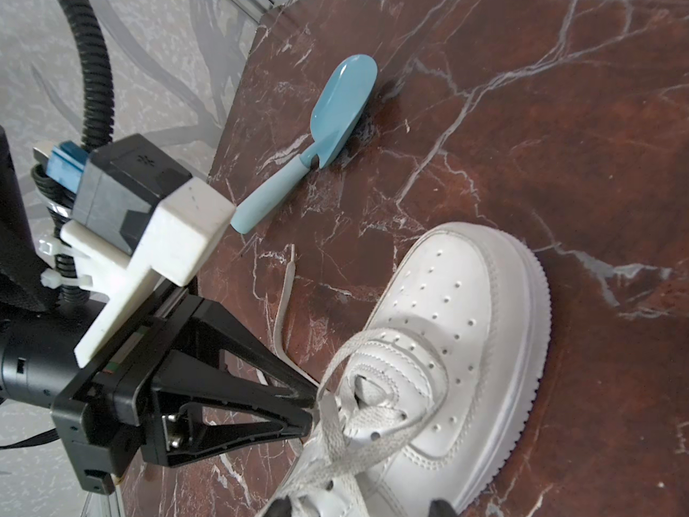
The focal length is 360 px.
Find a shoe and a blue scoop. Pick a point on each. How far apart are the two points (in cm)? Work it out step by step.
Shoe: pixel (416, 434), depth ≈ 13.9 cm
Blue scoop: pixel (347, 89), depth ≈ 30.6 cm
Difference across the image ≈ 22.0 cm
Depth difference = 30.6 − 13.9 = 16.7 cm
Total distance = √(difference across the image² + depth difference²) = √(22.0² + 16.7²) = 27.6 cm
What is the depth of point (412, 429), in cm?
13.8
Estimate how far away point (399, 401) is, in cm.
13.9
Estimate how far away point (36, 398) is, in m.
0.176
